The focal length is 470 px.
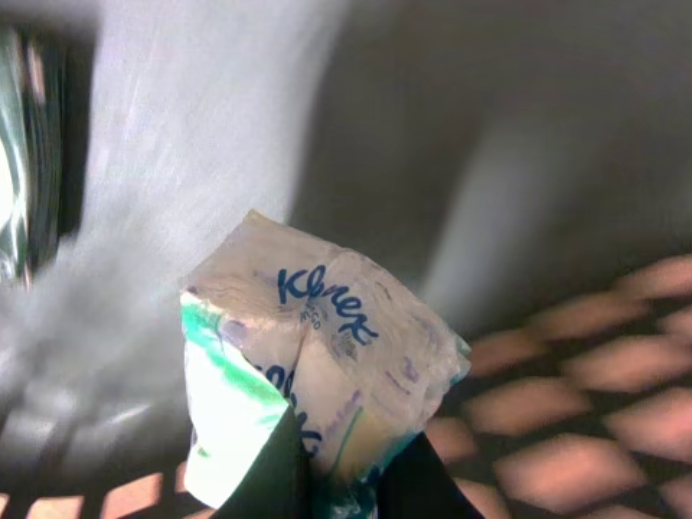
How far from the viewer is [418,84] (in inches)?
5.68

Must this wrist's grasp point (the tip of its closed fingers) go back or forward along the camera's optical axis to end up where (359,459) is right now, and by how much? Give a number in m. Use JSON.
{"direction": "back", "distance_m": 0.024}

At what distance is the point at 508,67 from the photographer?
147mm

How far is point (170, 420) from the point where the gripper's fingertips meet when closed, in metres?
0.111

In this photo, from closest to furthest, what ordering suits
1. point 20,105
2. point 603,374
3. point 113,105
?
point 20,105 → point 113,105 → point 603,374

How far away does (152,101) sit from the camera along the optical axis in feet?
0.434

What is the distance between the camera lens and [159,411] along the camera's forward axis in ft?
0.589

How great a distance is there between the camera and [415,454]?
0.069 m

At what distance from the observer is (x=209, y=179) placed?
146mm

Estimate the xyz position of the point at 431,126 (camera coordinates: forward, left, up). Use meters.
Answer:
(0.151, -0.027, 0.043)

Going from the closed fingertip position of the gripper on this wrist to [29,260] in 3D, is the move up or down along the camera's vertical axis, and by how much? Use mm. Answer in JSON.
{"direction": "up", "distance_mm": 34}

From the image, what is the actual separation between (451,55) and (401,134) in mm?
27

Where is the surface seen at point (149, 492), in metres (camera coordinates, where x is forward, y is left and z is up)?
(0.169, 0.072, -0.086)

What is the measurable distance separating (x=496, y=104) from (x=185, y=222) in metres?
0.108

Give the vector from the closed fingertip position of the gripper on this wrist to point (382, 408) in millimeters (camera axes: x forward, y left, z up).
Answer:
(-24, -8, 11)

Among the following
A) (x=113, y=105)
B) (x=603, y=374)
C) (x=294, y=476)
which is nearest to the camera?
(x=294, y=476)

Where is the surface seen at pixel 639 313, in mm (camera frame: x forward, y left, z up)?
(168, -105, -19)

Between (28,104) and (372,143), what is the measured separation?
93 millimetres

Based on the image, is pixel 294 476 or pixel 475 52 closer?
pixel 294 476

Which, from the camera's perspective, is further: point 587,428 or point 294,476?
point 587,428

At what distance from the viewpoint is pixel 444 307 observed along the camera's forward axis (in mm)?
183

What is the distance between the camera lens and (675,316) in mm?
162

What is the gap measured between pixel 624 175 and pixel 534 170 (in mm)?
38

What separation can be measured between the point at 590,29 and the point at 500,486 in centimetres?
14.2

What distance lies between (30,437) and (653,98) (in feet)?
0.849

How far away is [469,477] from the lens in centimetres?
14.0
